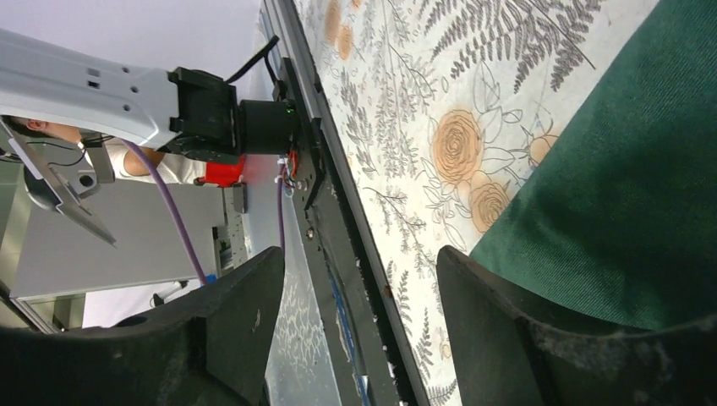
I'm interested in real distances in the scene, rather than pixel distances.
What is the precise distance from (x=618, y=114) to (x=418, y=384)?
0.652ft

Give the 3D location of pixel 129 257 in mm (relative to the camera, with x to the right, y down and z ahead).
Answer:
(-1380, 299, 2154)

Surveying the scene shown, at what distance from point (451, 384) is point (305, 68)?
0.355 meters

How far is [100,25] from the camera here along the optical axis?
0.565 meters

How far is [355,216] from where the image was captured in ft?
1.052

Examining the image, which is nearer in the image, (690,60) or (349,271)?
(690,60)

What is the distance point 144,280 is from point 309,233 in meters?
2.195

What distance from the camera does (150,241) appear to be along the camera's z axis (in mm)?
2198

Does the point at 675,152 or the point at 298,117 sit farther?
the point at 298,117

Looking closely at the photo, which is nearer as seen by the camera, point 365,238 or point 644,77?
point 644,77

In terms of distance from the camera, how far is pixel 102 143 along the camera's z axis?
2.486ft

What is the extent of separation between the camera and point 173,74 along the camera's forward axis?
13.40 inches

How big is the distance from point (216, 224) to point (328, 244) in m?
2.186

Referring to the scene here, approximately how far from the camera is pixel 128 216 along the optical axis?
85.19 inches

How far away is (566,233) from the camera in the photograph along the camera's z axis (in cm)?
13.5

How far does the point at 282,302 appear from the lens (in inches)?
22.26

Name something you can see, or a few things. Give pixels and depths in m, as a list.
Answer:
- black rail (338,221): 0.343 m
- napkin (626,194): 0.117 m

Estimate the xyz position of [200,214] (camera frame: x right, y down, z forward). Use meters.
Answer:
(-1.031, 0.046, 2.330)
